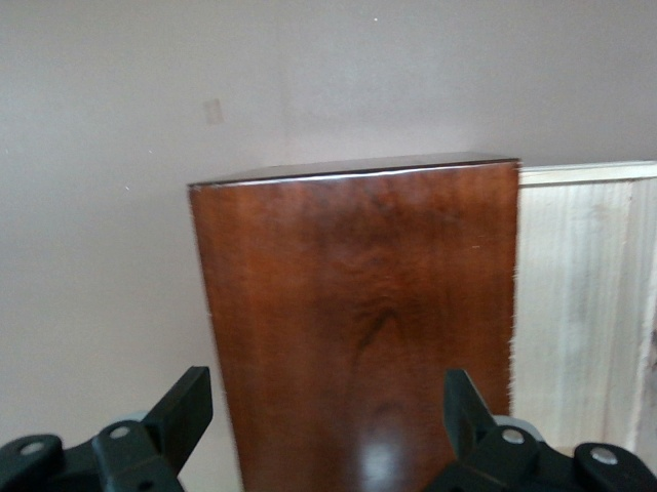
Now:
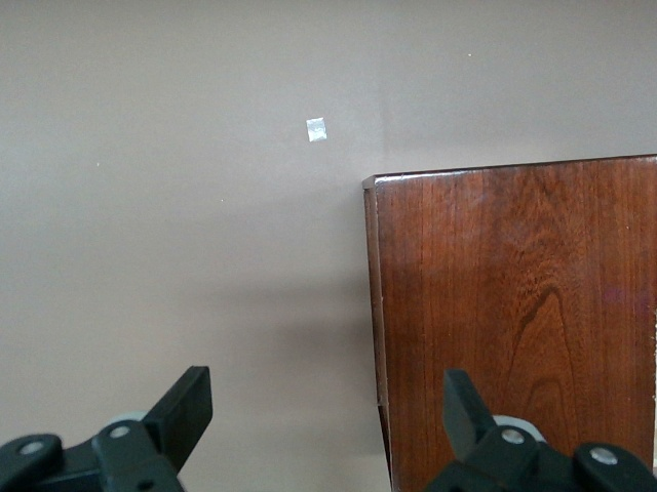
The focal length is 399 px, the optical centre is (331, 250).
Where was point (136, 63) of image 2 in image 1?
[28, 43]
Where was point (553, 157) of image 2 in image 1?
[477, 139]
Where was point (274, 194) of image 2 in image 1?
[178, 181]
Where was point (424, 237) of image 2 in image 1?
[244, 252]
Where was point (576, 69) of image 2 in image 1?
[505, 32]
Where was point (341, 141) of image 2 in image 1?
[240, 124]
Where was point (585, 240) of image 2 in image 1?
[426, 260]
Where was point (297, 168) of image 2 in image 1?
[197, 154]
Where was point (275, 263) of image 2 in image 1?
[185, 252]
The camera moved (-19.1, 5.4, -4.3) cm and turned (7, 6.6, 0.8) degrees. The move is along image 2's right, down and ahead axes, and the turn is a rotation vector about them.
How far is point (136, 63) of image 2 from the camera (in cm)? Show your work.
Same point in image 1: (28, 43)
Lens distortion: small
Corrected for the turn = (28, 43) rotated by (-7, -6.6, -0.8) degrees = (-34, 89)
Disparity in x = -34 - 136 = -170 px
Pixels from centre = -34 - 331 = -365 px
Depth = (focal length * move right - pixels from centre * move ahead) / disparity = (399 * (-19.1) - (-365) * (-4.3)) / (-170) = (-7620.9 - 1569.5) / (-170) = -9190.4 / (-170) = 54.1 cm
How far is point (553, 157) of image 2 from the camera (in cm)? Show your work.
Same point in image 1: (477, 139)
Lens distortion: small
Corrected for the turn = (477, 139) rotated by (-7, -6.6, -0.8) degrees = (423, 191)
Disparity in x = 423 - 553 = -130 px
Pixels from centre = 423 - 331 = 92 px
Depth = (focal length * move right - pixels from centre * move ahead) / disparity = (399 * (-19.1) - 92 * (-4.3)) / (-130) = (-7620.9 - (-395.6)) / (-130) = -7225.3 / (-130) = 55.6 cm
